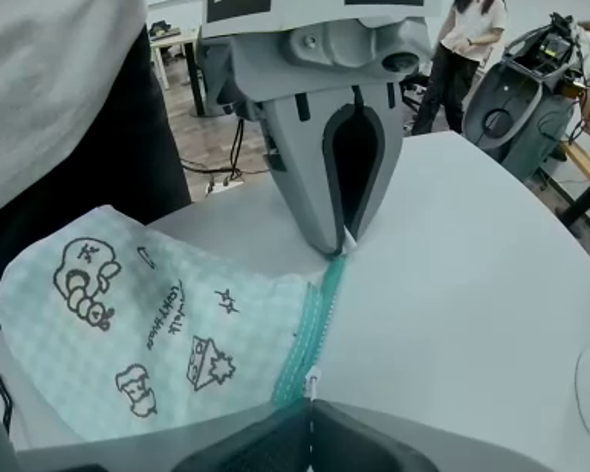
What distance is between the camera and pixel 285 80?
100 millimetres

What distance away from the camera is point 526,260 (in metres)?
0.179

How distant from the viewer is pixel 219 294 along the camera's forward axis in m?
0.116

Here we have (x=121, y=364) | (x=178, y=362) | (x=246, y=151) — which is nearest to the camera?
(x=121, y=364)

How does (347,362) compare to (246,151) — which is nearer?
(347,362)

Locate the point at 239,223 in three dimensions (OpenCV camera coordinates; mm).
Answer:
(-46, -11, 191)

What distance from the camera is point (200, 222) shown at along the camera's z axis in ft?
0.631

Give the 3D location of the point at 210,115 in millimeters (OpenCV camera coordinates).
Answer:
(-808, -1171, 2130)

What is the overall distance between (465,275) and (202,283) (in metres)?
0.197

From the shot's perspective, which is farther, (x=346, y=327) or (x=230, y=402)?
(x=346, y=327)

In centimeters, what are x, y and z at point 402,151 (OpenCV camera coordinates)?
(13.7, -11.4, 28.3)

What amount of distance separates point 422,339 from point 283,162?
13.8 cm

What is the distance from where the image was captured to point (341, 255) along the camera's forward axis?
160 millimetres

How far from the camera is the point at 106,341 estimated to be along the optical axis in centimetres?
8.2

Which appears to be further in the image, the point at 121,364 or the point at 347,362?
the point at 347,362

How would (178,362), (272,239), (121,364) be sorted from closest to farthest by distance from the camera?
(121,364) < (178,362) < (272,239)

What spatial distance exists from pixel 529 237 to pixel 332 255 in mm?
258

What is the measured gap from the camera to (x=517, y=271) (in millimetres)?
169

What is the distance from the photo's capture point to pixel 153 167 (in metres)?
0.251

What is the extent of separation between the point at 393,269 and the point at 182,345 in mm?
149

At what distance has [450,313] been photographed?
5.49 inches

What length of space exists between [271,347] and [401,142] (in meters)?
0.151

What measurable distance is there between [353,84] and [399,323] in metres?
0.144
